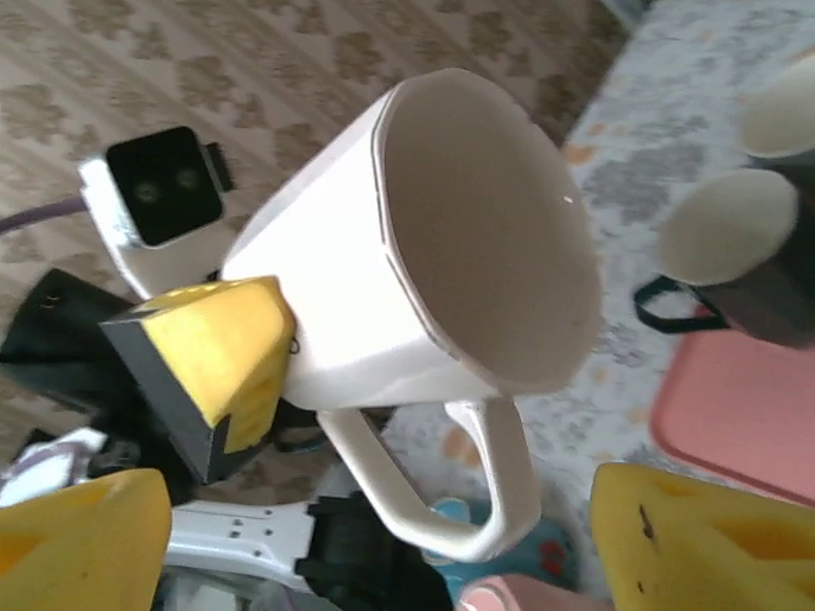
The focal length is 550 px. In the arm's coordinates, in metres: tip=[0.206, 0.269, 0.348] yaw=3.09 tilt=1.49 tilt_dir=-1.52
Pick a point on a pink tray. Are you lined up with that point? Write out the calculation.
Pink tray: at (733, 414)
Going straight down, the gripper lands: below the picture
Offset right in the picture ≈ 0.001 m
Offset up in the picture ≈ 0.207 m
Picture right, in the arm's axes = (cos(yaw), sin(yaw)) = (cos(3.09), sin(3.09)) = (-0.999, 0.052)
Picture up, in the arm's axes = (-sin(yaw), cos(yaw)) = (-0.052, -0.999)
Move = offset right × picture right + offset up × picture up = 0.001 × (-0.999, 0.052) + 0.207 × (-0.052, -0.999) = (-0.012, -0.207) m
Target = tip + move = (0.206, 0.269) + (-0.012, -0.207) = (0.194, 0.062) m
Length of the move = √((-0.012)² + (-0.207)²) = 0.207 m
Lined up (within 0.02 m)? 0.207 ≥ 0.02, so no
